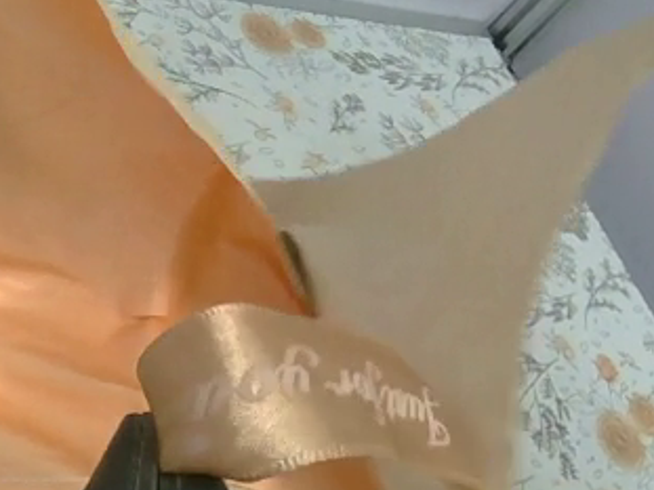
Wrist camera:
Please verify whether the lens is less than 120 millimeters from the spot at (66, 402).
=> no
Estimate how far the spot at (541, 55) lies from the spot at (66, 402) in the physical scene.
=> ~669 millimeters
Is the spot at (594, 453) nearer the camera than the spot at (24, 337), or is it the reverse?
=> the spot at (24, 337)
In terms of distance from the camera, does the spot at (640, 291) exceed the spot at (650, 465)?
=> yes
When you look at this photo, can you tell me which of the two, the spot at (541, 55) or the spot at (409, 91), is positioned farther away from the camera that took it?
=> the spot at (541, 55)
